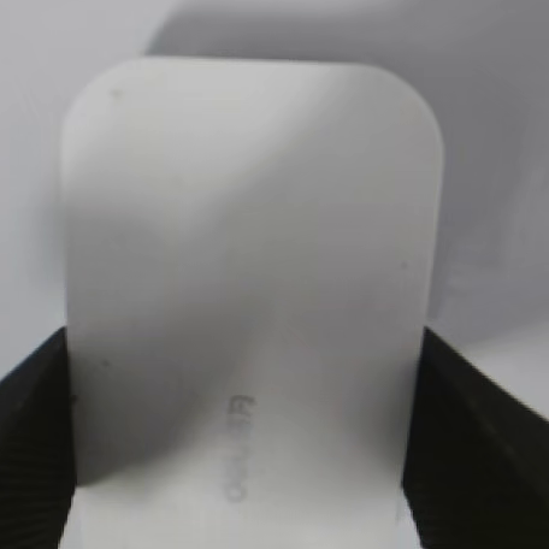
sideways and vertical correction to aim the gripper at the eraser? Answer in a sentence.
To line the gripper up with the eraser, it should move 0.2cm right and 2.8cm up.

